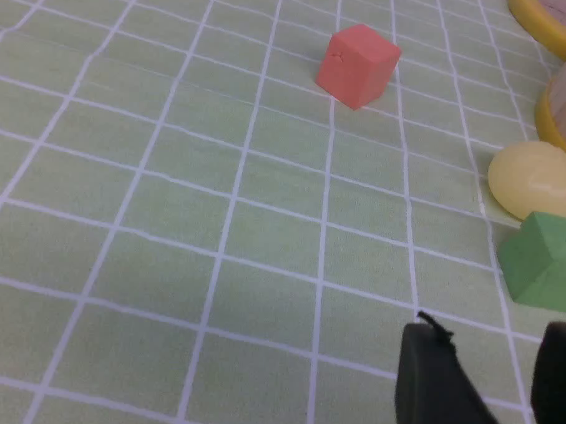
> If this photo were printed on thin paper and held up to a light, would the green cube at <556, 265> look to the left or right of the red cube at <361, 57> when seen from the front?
right
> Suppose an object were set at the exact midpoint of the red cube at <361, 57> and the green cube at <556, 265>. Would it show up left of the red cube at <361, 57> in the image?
no
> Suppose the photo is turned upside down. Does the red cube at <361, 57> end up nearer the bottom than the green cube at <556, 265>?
yes
